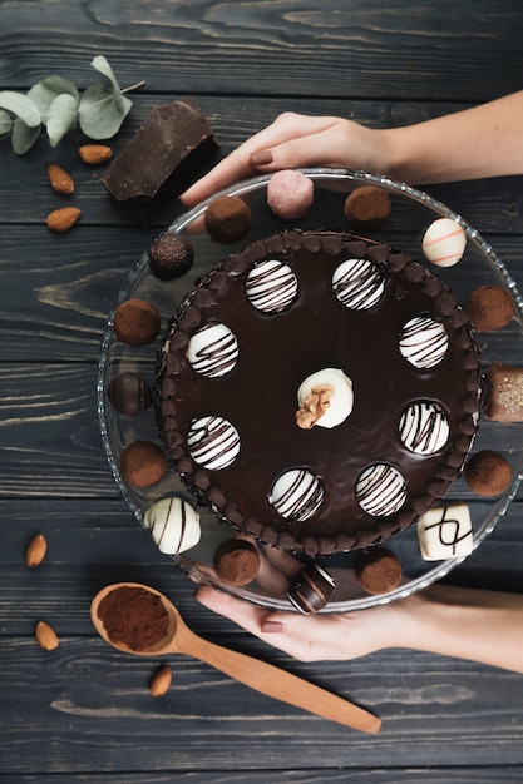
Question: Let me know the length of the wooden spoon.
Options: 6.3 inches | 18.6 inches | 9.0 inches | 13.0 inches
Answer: 9.0 inches

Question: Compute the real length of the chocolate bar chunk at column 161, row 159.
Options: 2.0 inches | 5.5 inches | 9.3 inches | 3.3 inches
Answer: 3.3 inches

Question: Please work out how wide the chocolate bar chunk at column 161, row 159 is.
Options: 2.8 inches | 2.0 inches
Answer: 2.0 inches

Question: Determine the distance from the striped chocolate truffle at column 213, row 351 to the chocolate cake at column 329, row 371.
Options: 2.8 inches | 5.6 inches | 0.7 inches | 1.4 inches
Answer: 2.8 inches

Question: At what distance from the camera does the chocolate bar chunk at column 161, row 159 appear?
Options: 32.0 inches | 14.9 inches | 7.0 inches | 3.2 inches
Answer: 32.0 inches

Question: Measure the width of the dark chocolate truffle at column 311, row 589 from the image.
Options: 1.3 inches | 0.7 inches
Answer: 1.3 inches

